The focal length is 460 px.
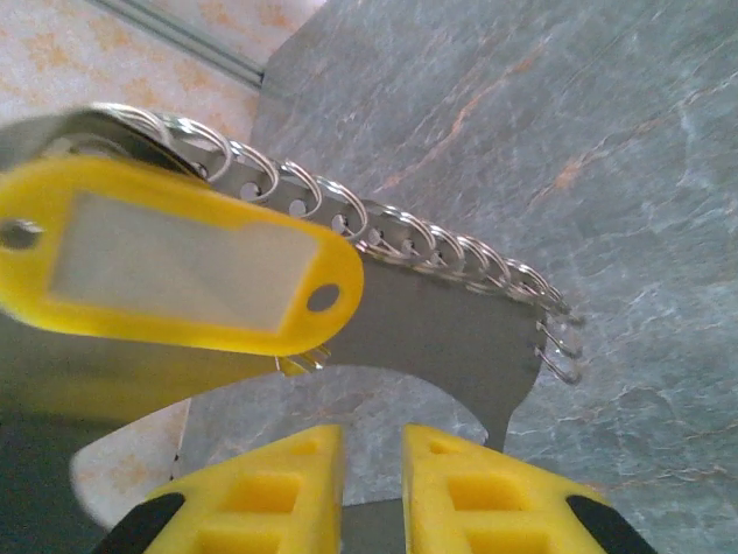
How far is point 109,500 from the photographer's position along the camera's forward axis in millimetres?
665

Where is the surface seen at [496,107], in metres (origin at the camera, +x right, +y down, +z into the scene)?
(0.090, -0.120, 0.320)

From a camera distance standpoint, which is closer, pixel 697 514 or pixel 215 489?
pixel 215 489

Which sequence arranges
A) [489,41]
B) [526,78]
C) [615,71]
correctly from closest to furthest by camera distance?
[615,71]
[526,78]
[489,41]

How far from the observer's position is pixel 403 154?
39.2cm

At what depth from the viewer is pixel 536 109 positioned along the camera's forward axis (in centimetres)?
29.2

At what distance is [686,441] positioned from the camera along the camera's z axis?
0.618ft

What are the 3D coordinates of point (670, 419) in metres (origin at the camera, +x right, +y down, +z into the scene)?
(0.131, 0.061, 0.194)

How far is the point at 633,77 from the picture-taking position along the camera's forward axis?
0.245 meters

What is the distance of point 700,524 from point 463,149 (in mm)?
256

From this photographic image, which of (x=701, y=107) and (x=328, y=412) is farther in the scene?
(x=328, y=412)

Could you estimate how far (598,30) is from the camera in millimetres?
269

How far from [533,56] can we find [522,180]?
9.1cm

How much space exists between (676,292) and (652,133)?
0.085 metres

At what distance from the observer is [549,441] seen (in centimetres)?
23.3

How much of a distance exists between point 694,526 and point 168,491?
20.7cm

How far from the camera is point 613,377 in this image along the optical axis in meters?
0.216

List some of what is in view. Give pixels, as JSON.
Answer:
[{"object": "clear window", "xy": [170, 260]}, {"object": "flat grey metal plate", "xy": [444, 336]}]
